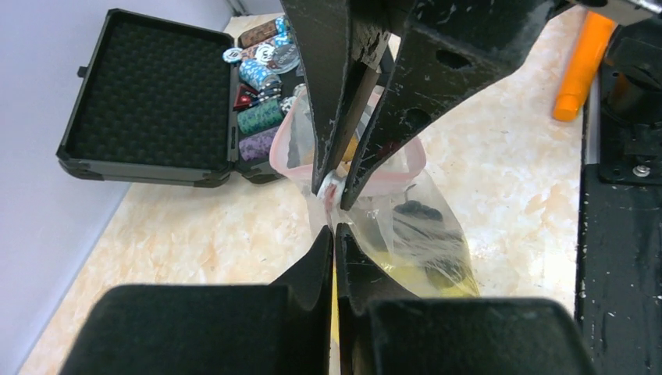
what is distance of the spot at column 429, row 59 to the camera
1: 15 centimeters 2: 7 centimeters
2
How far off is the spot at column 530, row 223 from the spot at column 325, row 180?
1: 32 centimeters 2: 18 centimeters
1
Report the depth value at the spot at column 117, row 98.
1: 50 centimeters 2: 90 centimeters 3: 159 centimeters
1
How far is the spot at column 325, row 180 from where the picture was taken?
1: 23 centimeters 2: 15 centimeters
2
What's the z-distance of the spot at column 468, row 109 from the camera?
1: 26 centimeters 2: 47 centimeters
2
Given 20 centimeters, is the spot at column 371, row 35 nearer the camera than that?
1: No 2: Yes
2
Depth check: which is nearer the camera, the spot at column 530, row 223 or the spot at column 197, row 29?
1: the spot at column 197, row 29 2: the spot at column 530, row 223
2
